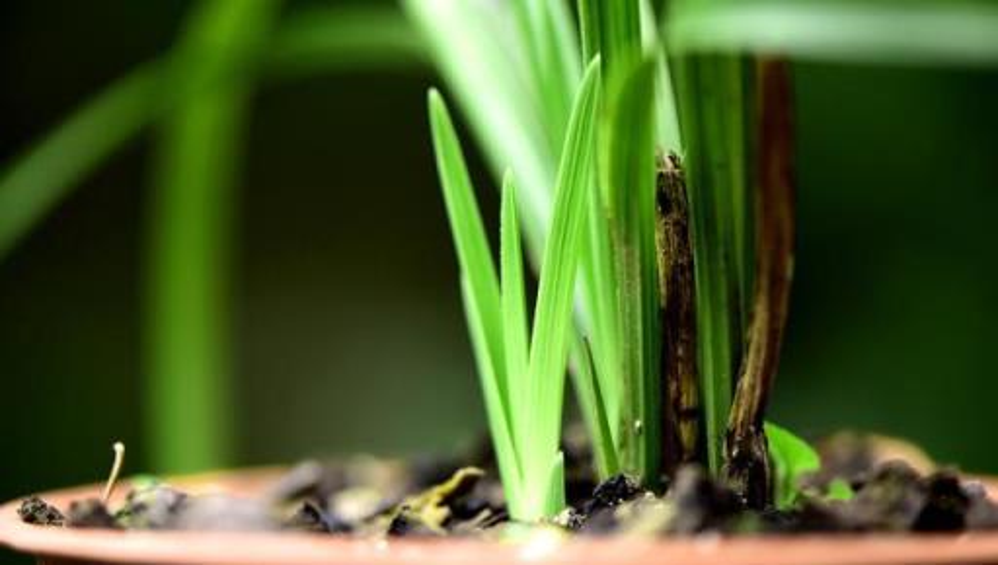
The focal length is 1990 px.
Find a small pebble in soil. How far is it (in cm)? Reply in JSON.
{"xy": [151, 509], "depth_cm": 34.4}
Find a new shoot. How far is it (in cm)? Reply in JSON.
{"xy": [503, 304], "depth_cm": 35.8}
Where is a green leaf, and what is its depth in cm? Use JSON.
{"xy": [560, 285], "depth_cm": 35.5}
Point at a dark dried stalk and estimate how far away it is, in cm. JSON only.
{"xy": [765, 289], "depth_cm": 35.6}
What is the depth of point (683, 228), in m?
0.356
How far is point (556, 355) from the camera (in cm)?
36.1
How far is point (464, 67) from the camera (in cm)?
43.7
